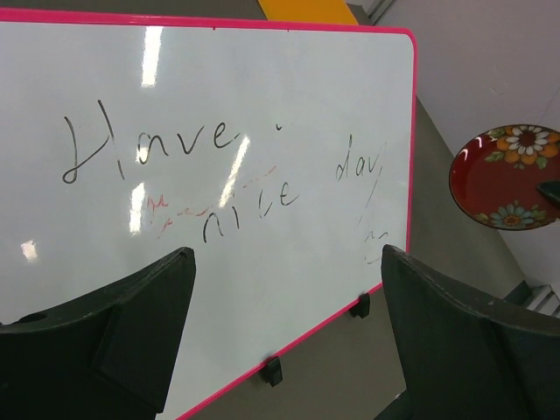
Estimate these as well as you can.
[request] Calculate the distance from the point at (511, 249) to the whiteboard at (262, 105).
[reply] 27.4 inches
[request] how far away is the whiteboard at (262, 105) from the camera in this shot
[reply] 10.4 inches
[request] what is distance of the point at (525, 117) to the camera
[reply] 25.5 inches
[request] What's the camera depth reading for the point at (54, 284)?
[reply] 7.8 inches
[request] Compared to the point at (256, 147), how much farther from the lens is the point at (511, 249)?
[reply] 17.8 inches
